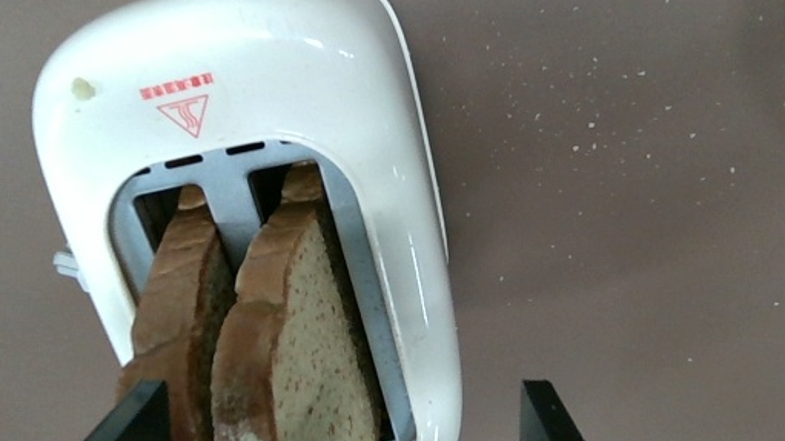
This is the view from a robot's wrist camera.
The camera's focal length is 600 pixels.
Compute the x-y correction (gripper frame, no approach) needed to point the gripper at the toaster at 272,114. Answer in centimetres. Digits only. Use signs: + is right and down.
(-2.6, -7.7)
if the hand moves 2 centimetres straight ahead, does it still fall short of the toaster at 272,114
Yep
